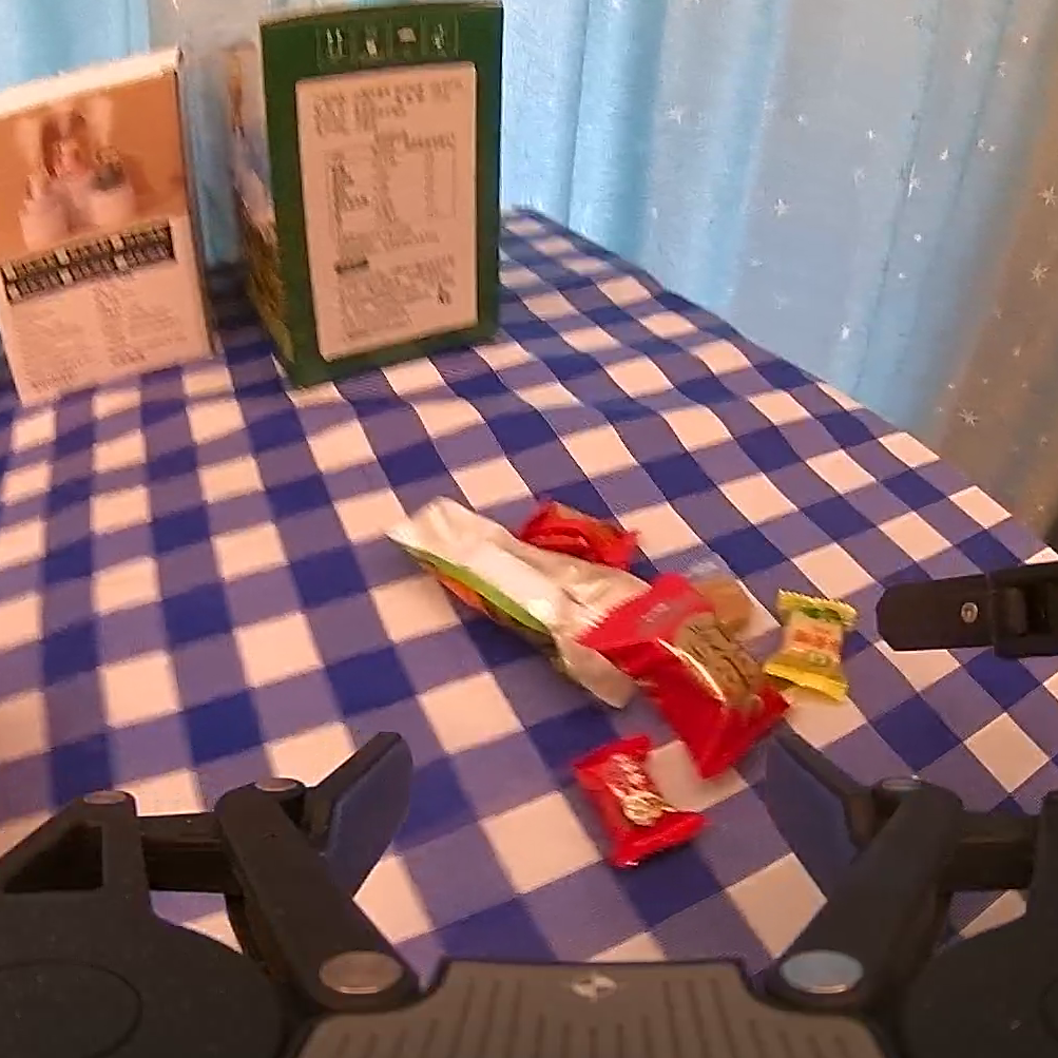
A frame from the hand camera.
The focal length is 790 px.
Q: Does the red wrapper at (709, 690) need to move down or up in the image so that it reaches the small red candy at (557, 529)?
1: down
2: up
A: 2
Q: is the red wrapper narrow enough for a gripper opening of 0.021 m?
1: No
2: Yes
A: 1
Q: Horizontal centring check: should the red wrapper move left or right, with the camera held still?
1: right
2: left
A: 2
